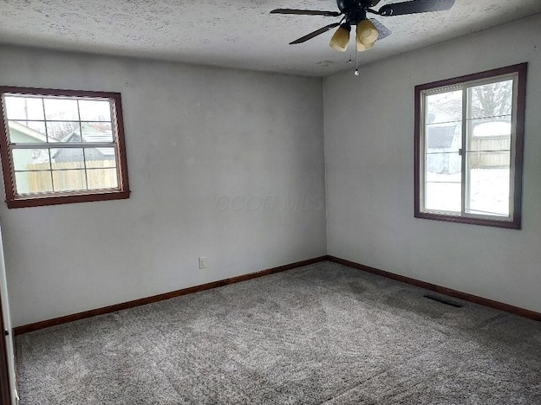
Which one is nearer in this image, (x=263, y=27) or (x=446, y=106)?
(x=263, y=27)

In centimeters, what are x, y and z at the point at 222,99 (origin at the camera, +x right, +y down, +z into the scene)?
(-56, -121, 420)

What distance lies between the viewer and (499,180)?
3302 millimetres

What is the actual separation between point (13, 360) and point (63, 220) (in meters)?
1.44

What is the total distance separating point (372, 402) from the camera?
2.15 metres

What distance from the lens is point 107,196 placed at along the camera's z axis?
3.56 metres

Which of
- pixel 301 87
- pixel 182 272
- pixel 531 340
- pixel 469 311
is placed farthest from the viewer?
pixel 301 87

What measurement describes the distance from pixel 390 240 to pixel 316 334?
180cm

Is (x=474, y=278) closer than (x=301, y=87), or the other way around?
(x=474, y=278)

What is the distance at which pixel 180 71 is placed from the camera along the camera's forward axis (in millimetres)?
3904

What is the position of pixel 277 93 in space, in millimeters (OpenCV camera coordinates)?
(95, -1397, 4633)

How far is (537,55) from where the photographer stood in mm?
2935

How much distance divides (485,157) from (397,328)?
1.79m

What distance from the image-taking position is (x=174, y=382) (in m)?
2.43

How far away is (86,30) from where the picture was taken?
2838mm

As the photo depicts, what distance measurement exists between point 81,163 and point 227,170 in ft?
5.10

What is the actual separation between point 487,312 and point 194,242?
302 cm

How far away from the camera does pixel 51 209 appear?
10.9 feet

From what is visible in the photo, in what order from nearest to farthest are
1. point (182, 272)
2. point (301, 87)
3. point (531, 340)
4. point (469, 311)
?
point (531, 340)
point (469, 311)
point (182, 272)
point (301, 87)

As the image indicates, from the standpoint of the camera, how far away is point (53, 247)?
11.0ft

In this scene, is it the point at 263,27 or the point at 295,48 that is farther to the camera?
the point at 295,48

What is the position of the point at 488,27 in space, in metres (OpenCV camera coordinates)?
(1.90, -1.53, 3.16)

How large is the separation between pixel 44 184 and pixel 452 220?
3.96 meters
